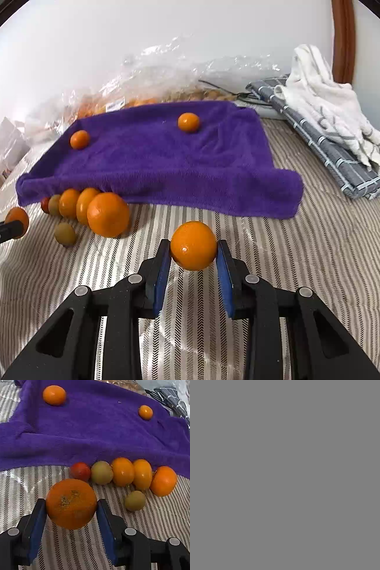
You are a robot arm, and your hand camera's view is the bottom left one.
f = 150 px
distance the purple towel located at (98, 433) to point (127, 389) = 18.1cm
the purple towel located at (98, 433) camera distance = 23.2cm
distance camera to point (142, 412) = 31.1cm
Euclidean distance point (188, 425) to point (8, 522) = 39.2cm
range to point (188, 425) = 30.5cm
